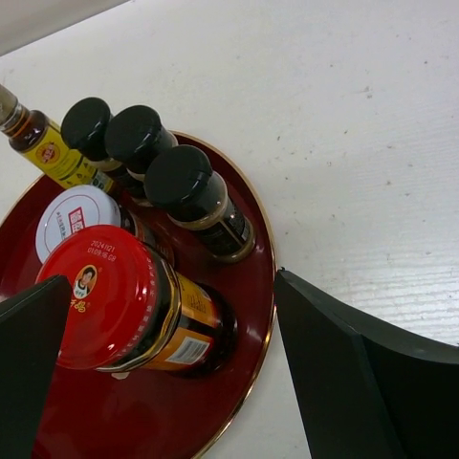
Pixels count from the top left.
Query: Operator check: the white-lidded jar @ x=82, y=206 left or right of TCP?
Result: left
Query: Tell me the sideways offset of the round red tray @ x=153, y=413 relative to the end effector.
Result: left by 0.7 inches
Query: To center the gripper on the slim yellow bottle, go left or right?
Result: left
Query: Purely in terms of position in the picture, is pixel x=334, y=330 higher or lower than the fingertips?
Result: lower
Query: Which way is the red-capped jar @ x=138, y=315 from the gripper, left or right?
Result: left
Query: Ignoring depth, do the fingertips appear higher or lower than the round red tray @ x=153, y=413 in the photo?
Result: higher
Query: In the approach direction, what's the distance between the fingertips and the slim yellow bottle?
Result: 6.1 inches
